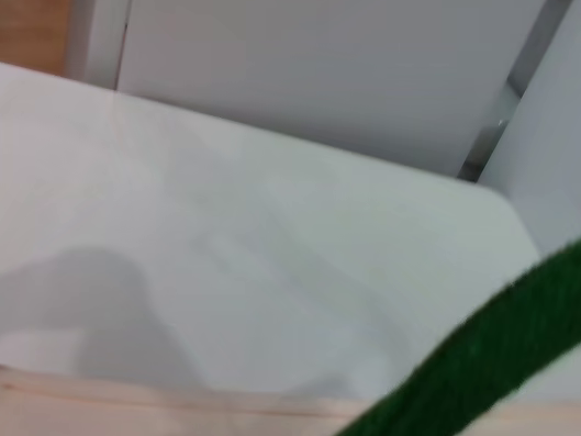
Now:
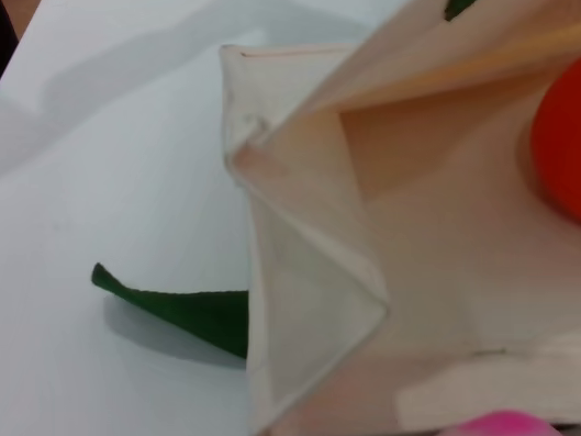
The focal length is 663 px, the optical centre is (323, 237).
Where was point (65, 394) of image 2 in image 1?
out of view
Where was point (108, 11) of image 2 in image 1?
out of view
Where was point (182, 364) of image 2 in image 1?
out of view
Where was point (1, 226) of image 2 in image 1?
out of view
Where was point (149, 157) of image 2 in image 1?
out of view
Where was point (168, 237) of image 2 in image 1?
out of view
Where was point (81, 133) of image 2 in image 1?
out of view
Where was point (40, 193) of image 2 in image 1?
out of view
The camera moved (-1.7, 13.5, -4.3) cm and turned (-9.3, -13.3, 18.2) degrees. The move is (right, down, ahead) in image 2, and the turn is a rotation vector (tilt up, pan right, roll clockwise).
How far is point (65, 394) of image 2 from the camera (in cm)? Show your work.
Same point in image 1: out of view, so can't triangulate
Estimated depth: about 27.8 cm
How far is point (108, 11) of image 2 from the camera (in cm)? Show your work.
Same point in image 1: out of view, so can't triangulate
Estimated depth: about 46.9 cm
